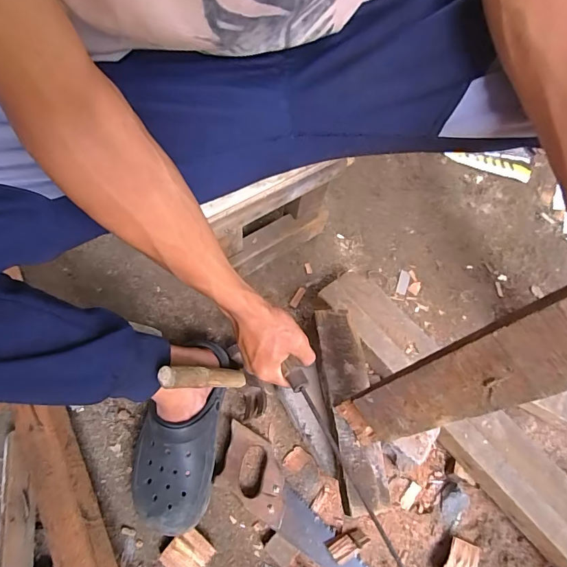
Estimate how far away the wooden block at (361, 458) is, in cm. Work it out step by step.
Opposite edges: (327, 309), (379, 514)
Real size: about 29.6 cm
Size in the image = sqrt((379 - 327)^2 + (514 - 309)^2) = 211 px
Focal length: about 400 px
Distance = focal length * real size / size in the image = 400 * 29.6 / 211 = 56.1 cm
